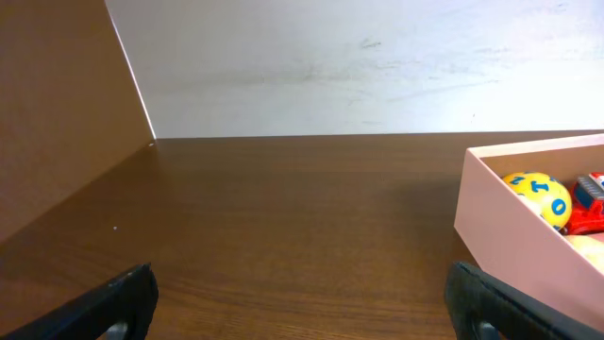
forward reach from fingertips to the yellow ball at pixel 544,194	7 in
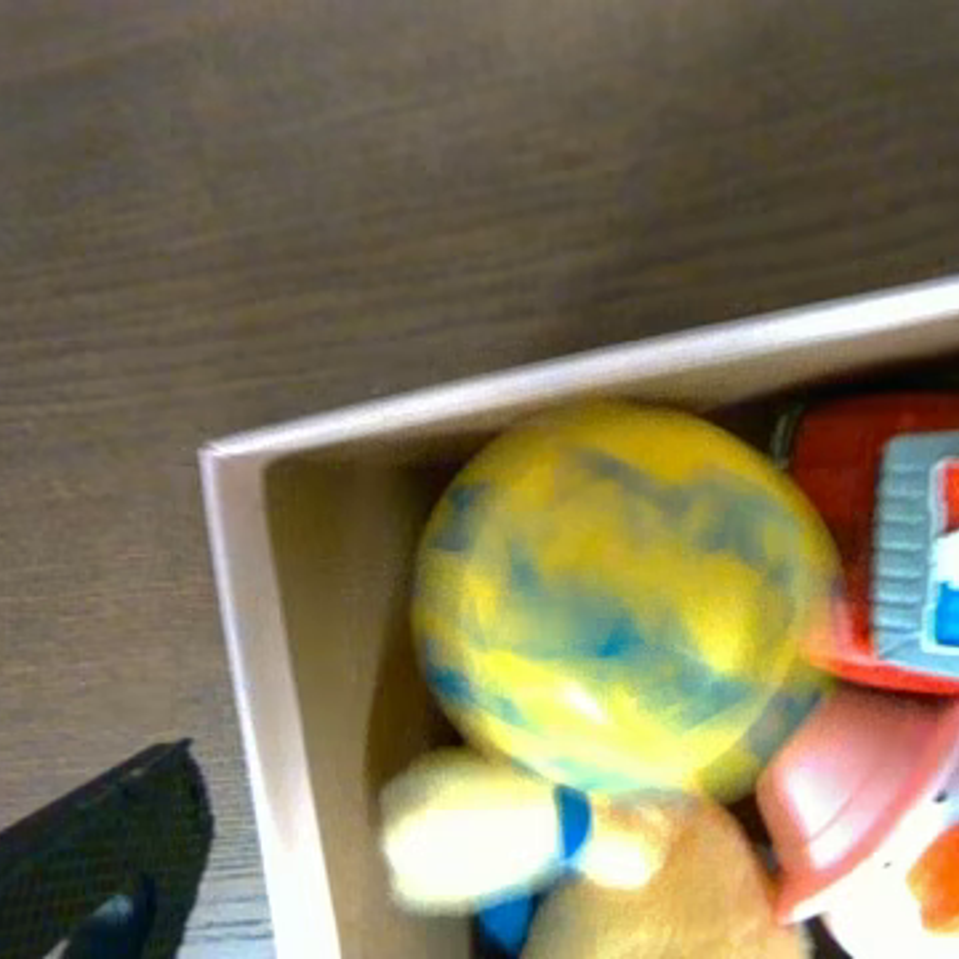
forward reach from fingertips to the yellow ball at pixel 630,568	2 in
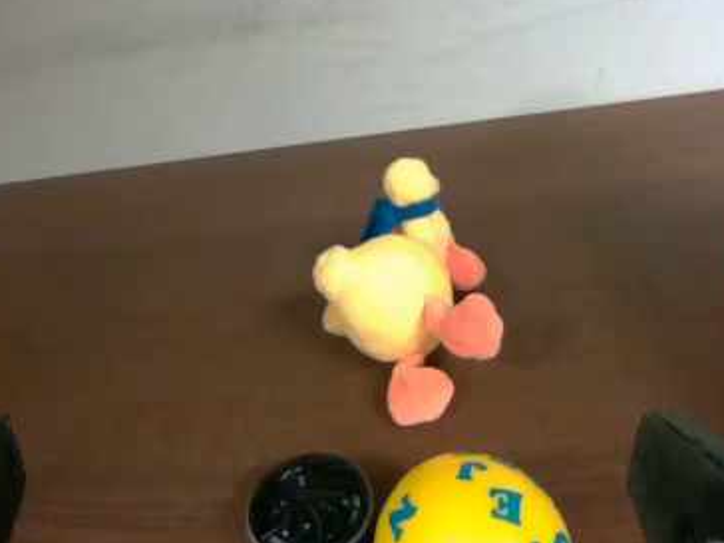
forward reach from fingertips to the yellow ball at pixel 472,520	3 in
